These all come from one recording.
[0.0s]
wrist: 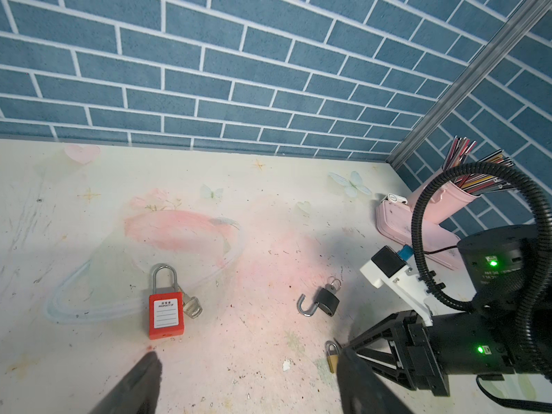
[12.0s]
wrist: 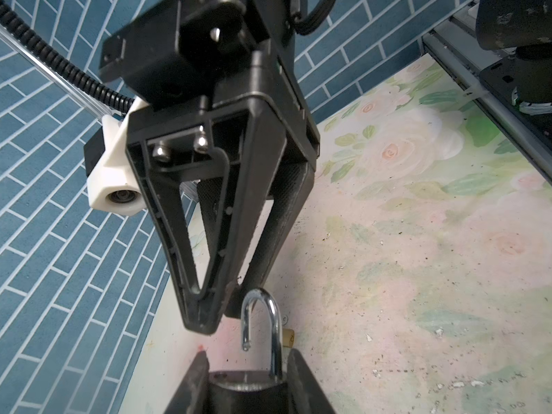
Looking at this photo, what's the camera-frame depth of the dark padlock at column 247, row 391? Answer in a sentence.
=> The camera is 7.6 cm from the dark padlock at column 247, row 391.
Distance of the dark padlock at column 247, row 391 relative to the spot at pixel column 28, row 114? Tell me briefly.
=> Just about 78.2 cm.
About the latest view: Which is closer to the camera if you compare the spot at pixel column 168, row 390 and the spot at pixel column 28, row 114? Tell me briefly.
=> the spot at pixel column 168, row 390
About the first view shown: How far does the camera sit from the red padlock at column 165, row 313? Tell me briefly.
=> About 25.5 cm from the camera.
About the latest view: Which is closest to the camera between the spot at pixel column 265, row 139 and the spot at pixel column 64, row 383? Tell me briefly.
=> Going with the spot at pixel column 265, row 139.
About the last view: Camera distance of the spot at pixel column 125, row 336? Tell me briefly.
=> Approximately 50.8 cm.
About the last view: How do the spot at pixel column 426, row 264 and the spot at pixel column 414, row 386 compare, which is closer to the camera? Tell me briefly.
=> Should be the spot at pixel column 414, row 386.
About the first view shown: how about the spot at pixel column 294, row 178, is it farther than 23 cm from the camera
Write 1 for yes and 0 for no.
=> 1
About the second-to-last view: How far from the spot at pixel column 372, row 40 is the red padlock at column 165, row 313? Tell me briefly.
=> Close to 57.4 cm.
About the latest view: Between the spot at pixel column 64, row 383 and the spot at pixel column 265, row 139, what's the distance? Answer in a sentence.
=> That's roughly 63.0 cm.
